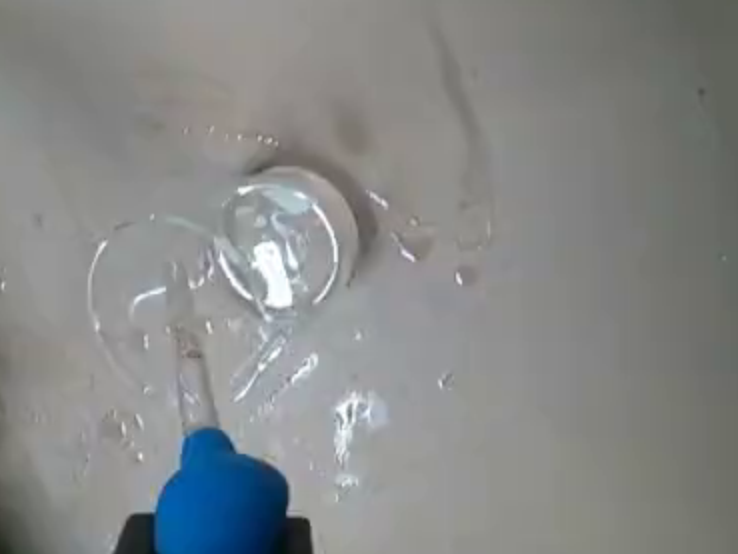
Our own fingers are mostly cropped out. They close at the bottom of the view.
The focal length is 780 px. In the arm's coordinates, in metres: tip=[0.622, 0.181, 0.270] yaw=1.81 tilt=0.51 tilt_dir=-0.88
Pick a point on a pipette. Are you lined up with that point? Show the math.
Pipette: at (223, 541)
Where the gripper would land: (493, 231)
Gap right in the picture ≈ 0.009 m (as if seen from straight overhead; perspective puts the point's pixel left of the landing spot)
Gap up in the picture ≈ 0.017 m (as if seen from straight overhead; perspective puts the point's pixel below the landing spot)
Picture right, in the arm's axes = (cos(yaw), sin(yaw)) = (cos(1.81), sin(1.81)) = (-0.237, 0.972)
Picture up, in the arm's axes = (-sin(yaw), cos(yaw)) = (-0.972, -0.237)
Move = gap right × picture right + gap up × picture up = 0.009 × (-0.237, 0.972) + 0.017 × (-0.972, -0.237) = (-0.019, 0.005) m
Target = tip + move = (0.622, 0.181) + (-0.019, 0.005) = (0.603, 0.186) m
Distance to move = √((-0.019)² + 0.005²) = 0.01965 m
Lined up (within 0.02 m)? 0.01965 < 0.02, so yes
